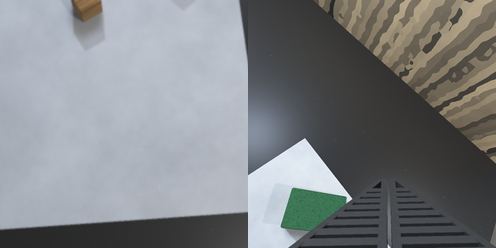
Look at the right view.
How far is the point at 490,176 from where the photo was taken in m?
0.55

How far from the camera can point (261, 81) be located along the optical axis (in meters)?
0.42

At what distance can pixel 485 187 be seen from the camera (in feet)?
1.74

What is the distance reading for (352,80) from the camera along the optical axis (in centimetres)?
48.9

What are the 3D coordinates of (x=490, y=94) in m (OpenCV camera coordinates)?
(0.277, -0.070, 0.479)

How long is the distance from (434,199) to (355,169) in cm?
19.7

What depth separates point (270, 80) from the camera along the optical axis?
0.43 m

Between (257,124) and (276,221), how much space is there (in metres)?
0.17

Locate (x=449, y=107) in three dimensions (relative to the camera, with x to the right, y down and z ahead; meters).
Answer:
(0.220, -0.046, 0.589)

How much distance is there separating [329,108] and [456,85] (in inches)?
12.37

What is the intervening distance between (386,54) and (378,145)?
26.6 centimetres

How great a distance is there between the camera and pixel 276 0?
0.48m

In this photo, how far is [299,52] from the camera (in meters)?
0.46

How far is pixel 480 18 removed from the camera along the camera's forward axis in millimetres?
376

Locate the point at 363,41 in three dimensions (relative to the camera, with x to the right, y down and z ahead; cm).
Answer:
(-2.5, -23.0, 59.6)

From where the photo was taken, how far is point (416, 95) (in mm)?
540
